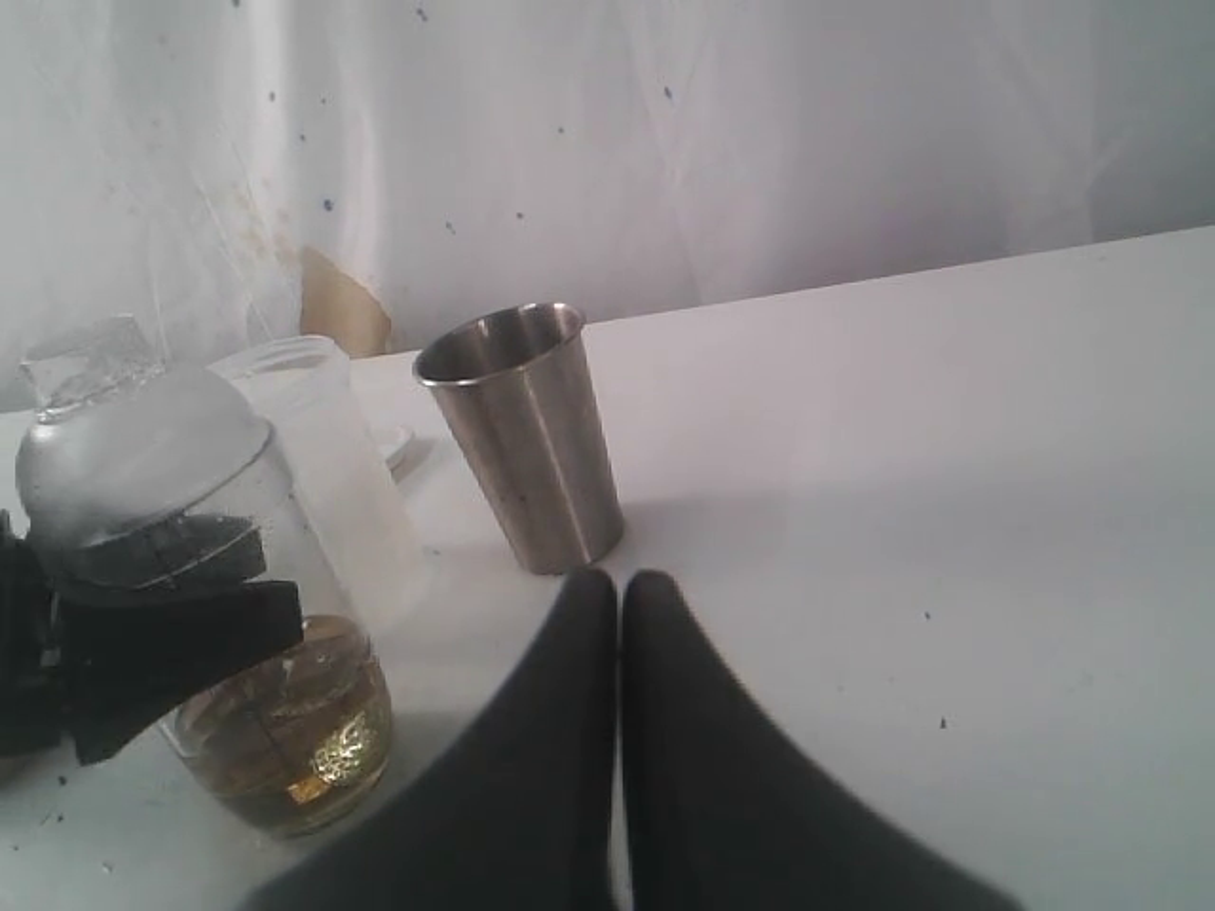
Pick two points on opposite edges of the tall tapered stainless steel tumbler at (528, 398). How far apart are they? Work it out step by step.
Actual size ≈ 13.7 cm
Endpoints: (484, 318), (610, 547)
Size in pixels = √((610 - 484)² + (547 - 318)²) = 261 px
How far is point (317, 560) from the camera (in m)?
0.364
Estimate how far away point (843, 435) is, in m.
0.528
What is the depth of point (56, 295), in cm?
101.9
